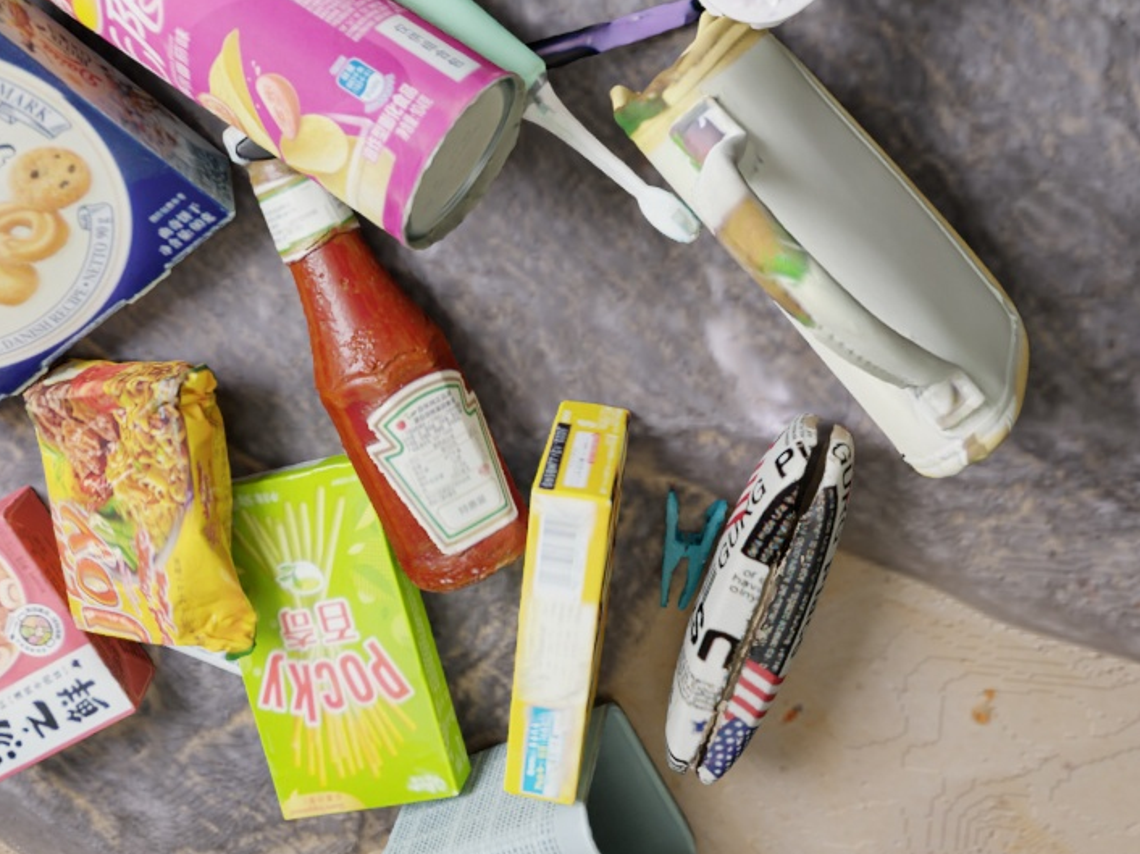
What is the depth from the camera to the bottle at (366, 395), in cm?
60.0
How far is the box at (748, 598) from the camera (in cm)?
59.7
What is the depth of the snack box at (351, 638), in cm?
65.7
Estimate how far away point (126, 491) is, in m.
0.618
